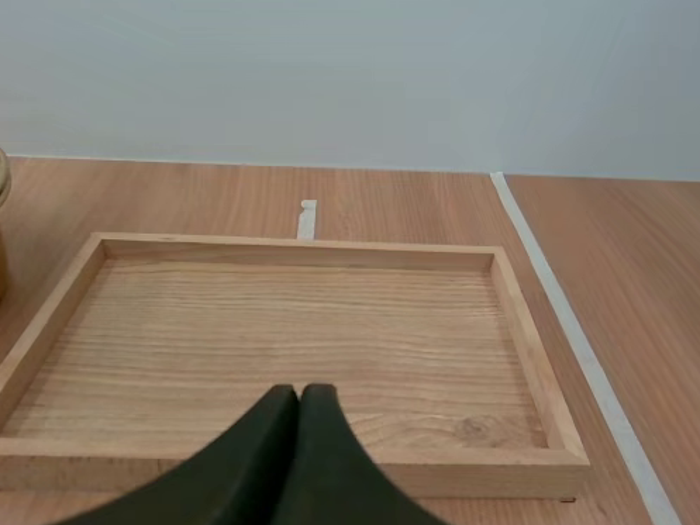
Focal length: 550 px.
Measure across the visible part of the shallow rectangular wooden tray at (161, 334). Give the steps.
Actual span ≈ 26.0 cm
Edges: (6, 360), (551, 370)
Span in pixels = √((551 - 6)² + (370 - 360)²) = 545 px
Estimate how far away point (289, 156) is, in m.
0.47
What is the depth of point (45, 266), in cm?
34.7
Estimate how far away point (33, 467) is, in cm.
21.9
